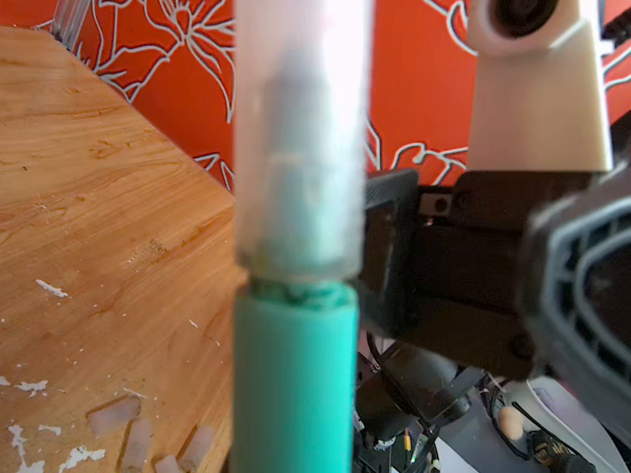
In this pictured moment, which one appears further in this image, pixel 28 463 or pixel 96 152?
pixel 96 152

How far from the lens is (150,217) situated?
0.49m

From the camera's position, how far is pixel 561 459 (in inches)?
27.43

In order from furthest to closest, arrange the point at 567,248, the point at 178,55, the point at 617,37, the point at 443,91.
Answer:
the point at 178,55 → the point at 443,91 → the point at 617,37 → the point at 567,248

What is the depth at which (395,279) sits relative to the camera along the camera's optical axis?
0.16 meters

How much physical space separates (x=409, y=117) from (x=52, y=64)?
22.92 inches

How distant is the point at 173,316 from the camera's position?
401mm

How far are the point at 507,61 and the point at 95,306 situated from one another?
0.36 m

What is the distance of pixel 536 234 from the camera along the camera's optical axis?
0.250ft

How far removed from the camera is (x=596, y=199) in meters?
0.09

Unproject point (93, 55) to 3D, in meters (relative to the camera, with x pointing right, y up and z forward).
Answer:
(-0.441, 0.335, 0.737)

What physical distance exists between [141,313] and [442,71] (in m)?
0.55

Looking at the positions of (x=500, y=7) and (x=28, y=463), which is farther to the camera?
(x=28, y=463)

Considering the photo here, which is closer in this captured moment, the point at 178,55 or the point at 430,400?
the point at 430,400

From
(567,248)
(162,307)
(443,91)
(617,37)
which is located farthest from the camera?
(443,91)

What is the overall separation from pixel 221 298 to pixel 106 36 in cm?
57.4

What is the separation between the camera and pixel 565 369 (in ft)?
0.31

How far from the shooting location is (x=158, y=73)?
0.72 m

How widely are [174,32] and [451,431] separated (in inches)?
30.37

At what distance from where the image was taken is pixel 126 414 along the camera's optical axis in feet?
0.95

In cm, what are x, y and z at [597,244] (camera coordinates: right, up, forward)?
(5.8, -0.2, 8.9)

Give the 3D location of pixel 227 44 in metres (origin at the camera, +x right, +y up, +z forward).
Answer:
(-0.159, 0.317, 0.685)

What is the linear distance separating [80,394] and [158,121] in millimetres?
587
